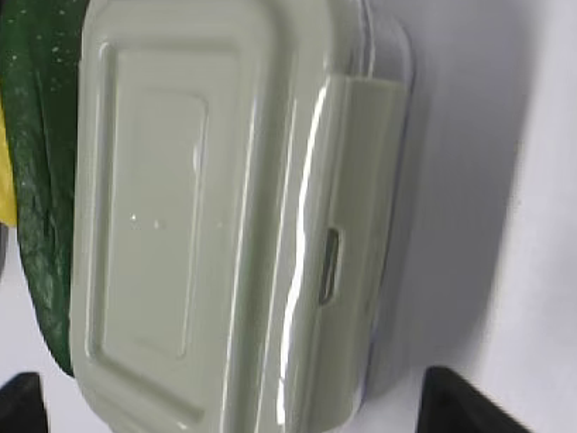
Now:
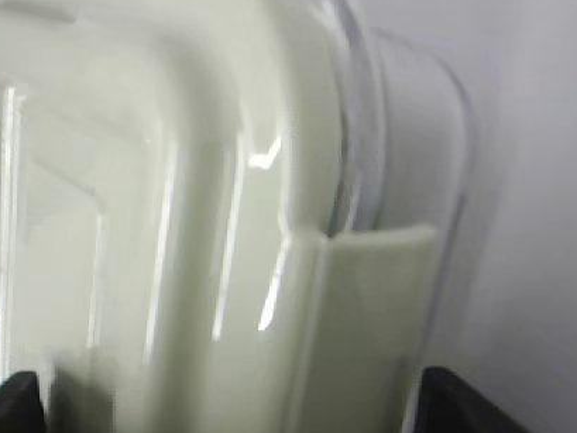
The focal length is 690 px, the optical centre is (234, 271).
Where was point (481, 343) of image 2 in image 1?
[434, 186]
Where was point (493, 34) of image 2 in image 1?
out of view
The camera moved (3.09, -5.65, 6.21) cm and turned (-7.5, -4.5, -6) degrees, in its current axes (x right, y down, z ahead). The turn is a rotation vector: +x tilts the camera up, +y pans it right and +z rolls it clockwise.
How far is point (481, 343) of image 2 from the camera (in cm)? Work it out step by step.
Same point in image 1: (434, 186)
Lens distortion: small
Without the rotation = (434, 186) rotated by (7.5, 4.5, 6) degrees = (513, 114)
Parallax in y = 114 - 343 = -229 px
Pixels from centre = 114 - 271 = -157 px
Depth = (focal length * move down - pixels from centre * move ahead) / parallax = (690 * (-5.65) - (-157) * 6.21) / (-229) = (-3898.5 - (-974.97)) / (-229) = -2923.53 / (-229) = 12.8 cm
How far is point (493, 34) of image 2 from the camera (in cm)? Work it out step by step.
Same point in image 1: out of view, so can't triangulate
Depth ~ 12.2 cm
